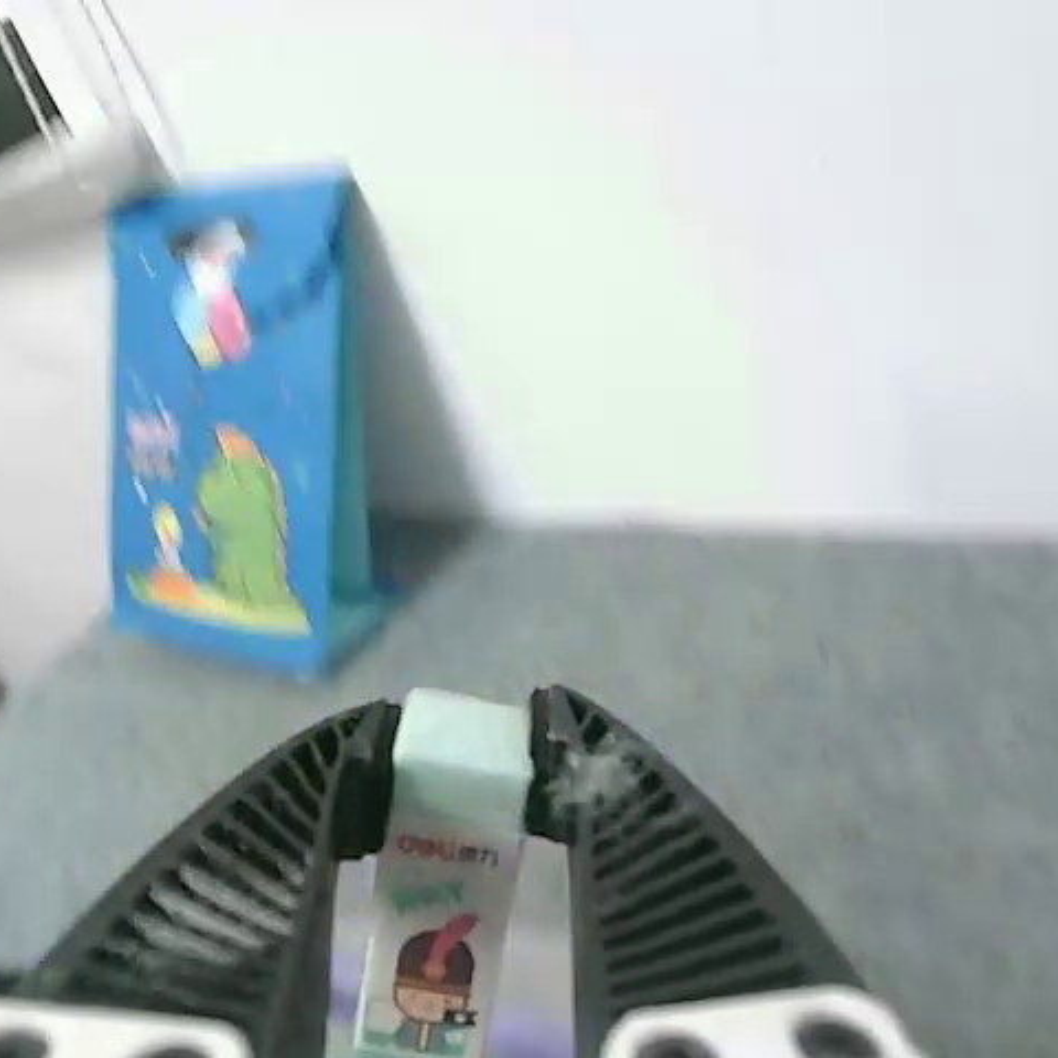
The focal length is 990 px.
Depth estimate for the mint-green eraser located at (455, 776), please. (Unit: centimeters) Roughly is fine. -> 12 cm.
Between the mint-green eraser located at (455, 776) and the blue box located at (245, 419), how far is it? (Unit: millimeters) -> 475 mm.
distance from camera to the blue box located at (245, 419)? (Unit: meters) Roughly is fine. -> 0.56 m.
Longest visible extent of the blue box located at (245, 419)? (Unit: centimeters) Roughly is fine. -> 27 cm.
